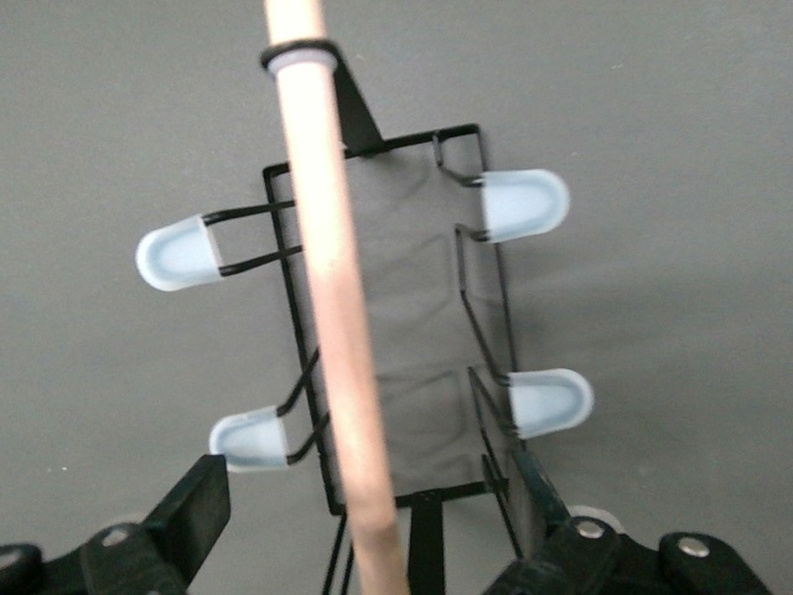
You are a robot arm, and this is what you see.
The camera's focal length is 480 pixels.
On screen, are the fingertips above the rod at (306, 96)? No.
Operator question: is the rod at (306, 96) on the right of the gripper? No.
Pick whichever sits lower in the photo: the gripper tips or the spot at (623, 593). The spot at (623, 593).
